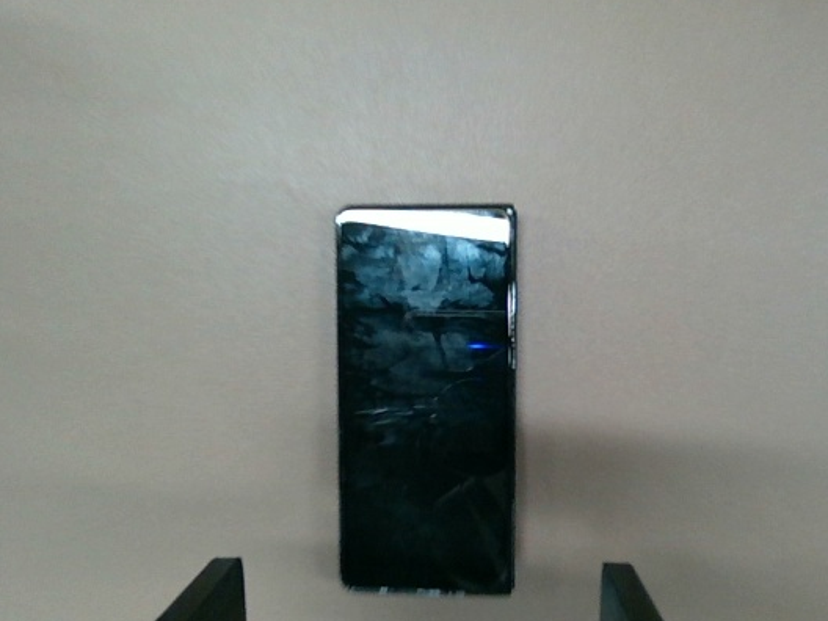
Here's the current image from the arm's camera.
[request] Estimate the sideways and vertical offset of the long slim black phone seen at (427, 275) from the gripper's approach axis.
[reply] Left: 0.5 cm, up: 8.3 cm.
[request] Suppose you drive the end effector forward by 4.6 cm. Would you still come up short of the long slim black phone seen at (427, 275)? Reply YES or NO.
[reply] YES.
